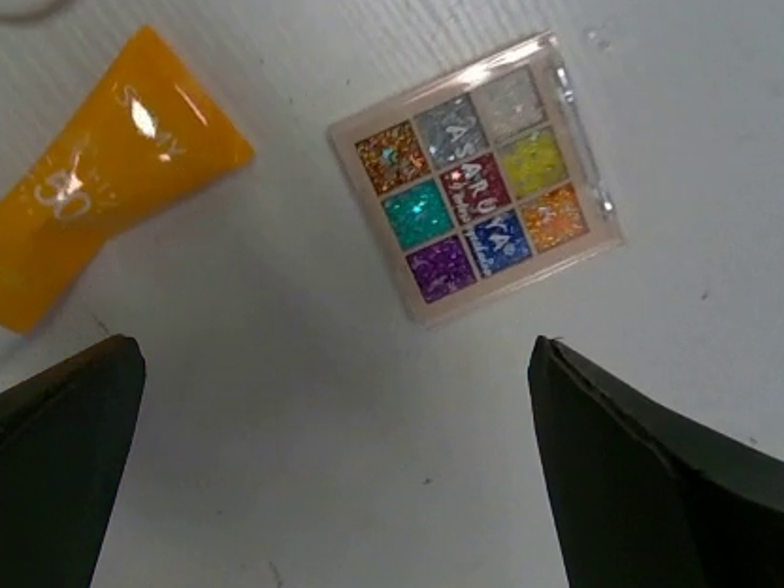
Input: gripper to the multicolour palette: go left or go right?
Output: Right
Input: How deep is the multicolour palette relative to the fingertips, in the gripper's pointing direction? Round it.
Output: 3 in
